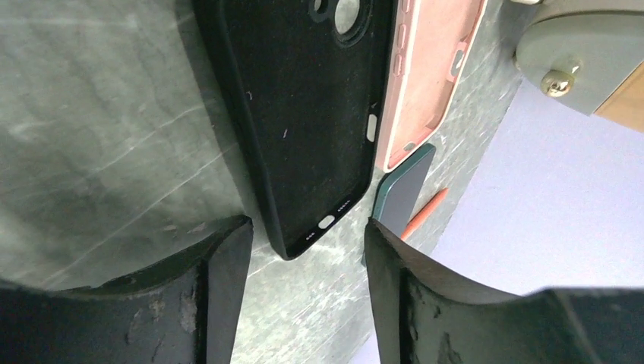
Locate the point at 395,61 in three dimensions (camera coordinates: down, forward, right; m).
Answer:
(-0.059, 0.157, 0.036)

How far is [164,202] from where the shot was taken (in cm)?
11.0

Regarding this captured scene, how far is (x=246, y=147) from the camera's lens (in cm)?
12.1

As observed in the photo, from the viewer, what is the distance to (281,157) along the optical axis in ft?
0.45

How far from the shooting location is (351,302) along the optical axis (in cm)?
42.5

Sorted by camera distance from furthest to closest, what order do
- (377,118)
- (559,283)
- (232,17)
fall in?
(559,283), (377,118), (232,17)

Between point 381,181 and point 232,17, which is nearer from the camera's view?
point 232,17

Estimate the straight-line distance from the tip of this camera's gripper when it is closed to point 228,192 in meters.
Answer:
0.04

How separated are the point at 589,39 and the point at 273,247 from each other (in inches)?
9.13

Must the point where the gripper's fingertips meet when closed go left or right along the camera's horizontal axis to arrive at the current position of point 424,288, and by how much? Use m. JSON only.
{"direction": "right", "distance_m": 0.029}

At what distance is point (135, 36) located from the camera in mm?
77

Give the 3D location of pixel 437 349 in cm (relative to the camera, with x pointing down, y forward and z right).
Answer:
(2.9, 5.7, 2.0)

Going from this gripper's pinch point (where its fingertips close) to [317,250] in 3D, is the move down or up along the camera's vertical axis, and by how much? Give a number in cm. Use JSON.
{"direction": "down", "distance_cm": 3.1}

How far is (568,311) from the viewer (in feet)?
0.11

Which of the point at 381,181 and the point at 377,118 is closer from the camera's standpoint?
the point at 377,118

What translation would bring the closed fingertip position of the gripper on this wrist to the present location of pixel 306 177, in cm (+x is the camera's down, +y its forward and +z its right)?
(-2.1, 1.2, -0.1)

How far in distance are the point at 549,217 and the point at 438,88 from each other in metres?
0.49

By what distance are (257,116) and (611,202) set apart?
59.4cm

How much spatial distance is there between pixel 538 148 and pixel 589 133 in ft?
0.23

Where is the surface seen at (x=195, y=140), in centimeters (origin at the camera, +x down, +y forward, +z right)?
(-1.4, 10.5, -4.0)

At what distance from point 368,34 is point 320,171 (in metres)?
0.07

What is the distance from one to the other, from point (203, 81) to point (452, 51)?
6.74 inches

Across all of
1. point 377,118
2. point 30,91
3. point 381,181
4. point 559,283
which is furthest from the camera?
point 559,283

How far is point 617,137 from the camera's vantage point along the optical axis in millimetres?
439

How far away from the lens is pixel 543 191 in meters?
0.55

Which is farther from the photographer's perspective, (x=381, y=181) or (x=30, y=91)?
(x=381, y=181)

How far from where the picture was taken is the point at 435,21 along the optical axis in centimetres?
17.3
